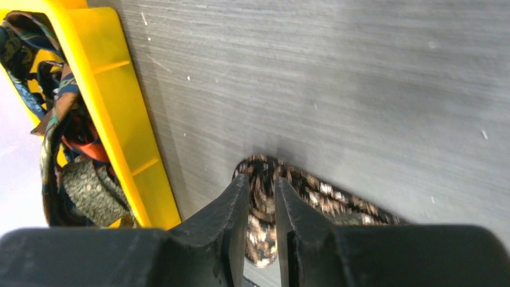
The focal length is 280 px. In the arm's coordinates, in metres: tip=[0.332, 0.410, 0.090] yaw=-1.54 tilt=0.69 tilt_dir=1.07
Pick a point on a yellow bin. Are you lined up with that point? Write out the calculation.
Yellow bin: pixel (87, 29)
Spot straight below the gripper: (319, 129)
Gap right in the image ≈ -0.210 m
Gap up in the image ≈ 0.056 m
Image right, in the arm's axes = (cos(yaw), sin(yaw)) = (cos(-1.54), sin(-1.54)) = (0.031, -1.000)
Image up, in the arm's axes = (-sin(yaw), cos(yaw)) = (1.000, 0.031)
Move = gap right × image right + gap up × image up = -0.210 × (0.031, -1.000) + 0.056 × (1.000, 0.031) = (0.049, 0.212) m
Target = tip + move = (0.332, 0.410) + (0.049, 0.212) = (0.381, 0.622) m
Distance to move = √(0.049² + 0.212²) = 0.218 m
Lined up (within 0.02 m)? 0.218 ≥ 0.02, so no
